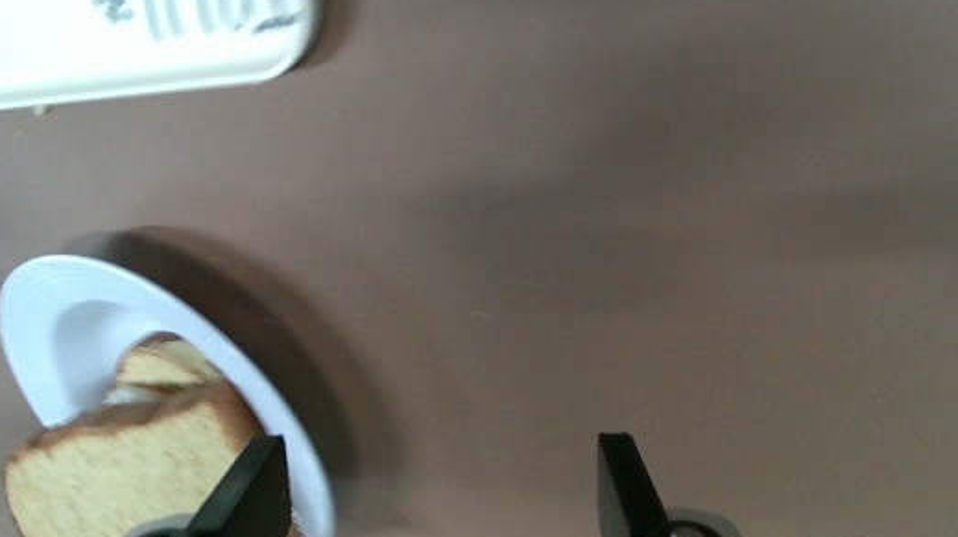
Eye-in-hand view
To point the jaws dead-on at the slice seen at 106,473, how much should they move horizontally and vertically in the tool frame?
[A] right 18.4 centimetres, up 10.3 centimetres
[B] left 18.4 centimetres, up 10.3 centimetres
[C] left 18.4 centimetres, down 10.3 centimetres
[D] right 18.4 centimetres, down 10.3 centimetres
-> C
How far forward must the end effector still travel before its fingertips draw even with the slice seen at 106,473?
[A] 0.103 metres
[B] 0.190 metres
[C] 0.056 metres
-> B
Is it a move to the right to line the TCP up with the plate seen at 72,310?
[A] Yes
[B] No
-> B
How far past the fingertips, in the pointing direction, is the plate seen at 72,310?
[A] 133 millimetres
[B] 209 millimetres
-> B
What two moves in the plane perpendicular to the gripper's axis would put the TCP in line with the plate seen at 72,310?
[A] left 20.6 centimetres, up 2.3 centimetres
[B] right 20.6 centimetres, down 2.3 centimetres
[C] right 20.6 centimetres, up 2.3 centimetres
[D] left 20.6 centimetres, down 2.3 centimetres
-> D
